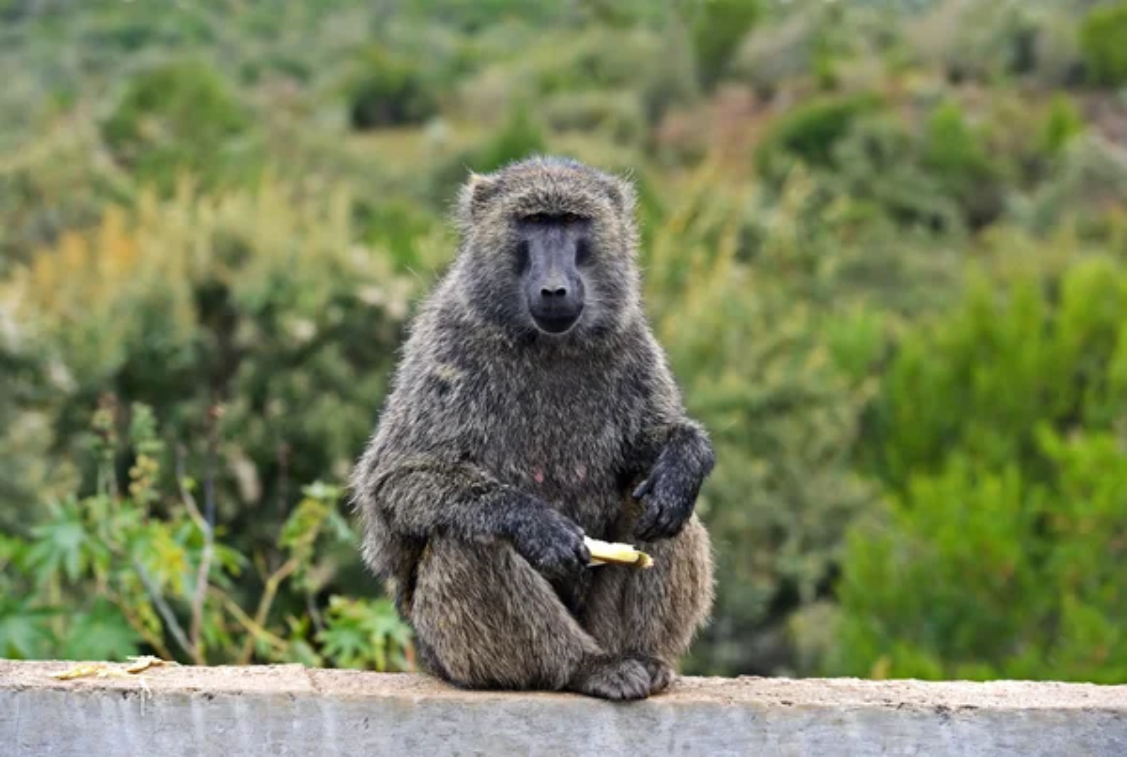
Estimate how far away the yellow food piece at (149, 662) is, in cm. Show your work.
Endpoints: (124, 667), (170, 661)
Actual size ≈ 12.8 cm
Size in pixels = √((170 − 124)² + (667 − 661)²) = 46 px
Focal length ≈ 1820 px
Depth = focal length × actual size ÷ size in pixels = 1820 × 12.8 ÷ 46 = 506.4 cm
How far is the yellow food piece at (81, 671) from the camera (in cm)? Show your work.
Endpoints: (51, 676), (105, 666)
Actual size ≈ 14.9 cm
Size in pixels = √((105 − 51)² + (676 − 666)²) = 55 px
Depth = focal length × actual size ÷ size in pixels = 1820 × 14.9 ÷ 55 = 493.1 cm
